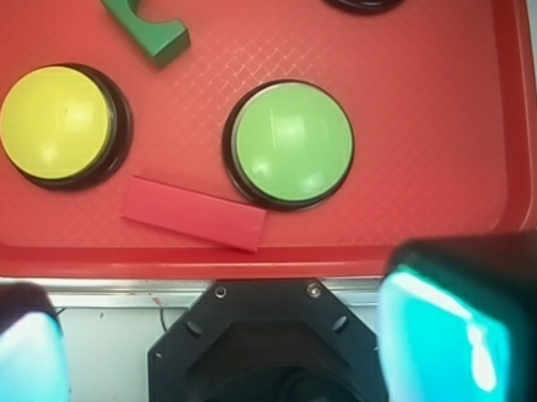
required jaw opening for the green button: 7.5 centimetres.
